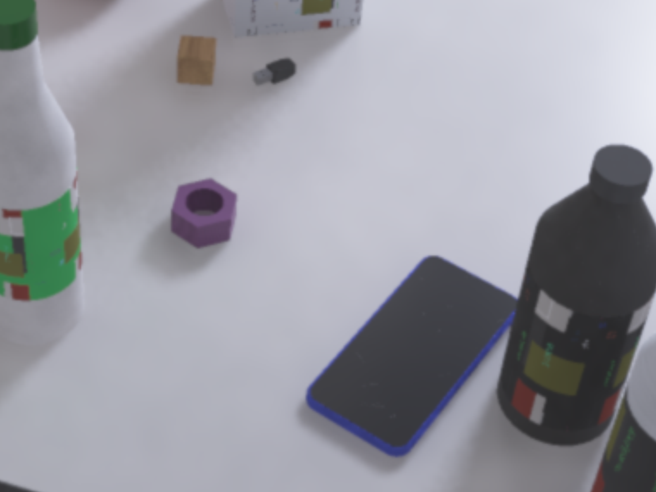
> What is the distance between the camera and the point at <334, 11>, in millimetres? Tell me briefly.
1109 mm or so.
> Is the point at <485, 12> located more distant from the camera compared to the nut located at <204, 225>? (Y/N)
Y.
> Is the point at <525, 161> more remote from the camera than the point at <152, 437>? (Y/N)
Y.
